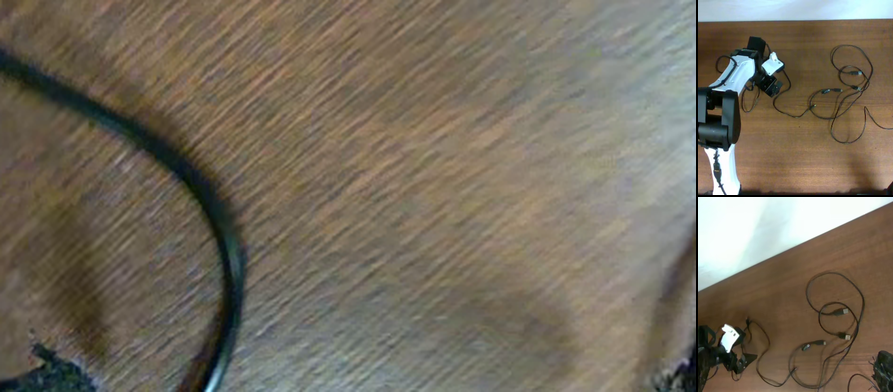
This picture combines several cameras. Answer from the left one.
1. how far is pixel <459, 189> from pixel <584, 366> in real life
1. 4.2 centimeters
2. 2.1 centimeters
1
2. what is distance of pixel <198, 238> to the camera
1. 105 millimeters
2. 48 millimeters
1
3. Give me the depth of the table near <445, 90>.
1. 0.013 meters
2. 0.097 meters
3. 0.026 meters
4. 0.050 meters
2
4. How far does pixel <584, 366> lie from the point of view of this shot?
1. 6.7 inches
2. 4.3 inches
2
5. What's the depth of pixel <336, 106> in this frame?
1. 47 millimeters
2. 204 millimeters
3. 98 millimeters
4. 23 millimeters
3
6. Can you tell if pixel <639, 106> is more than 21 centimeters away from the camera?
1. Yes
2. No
2
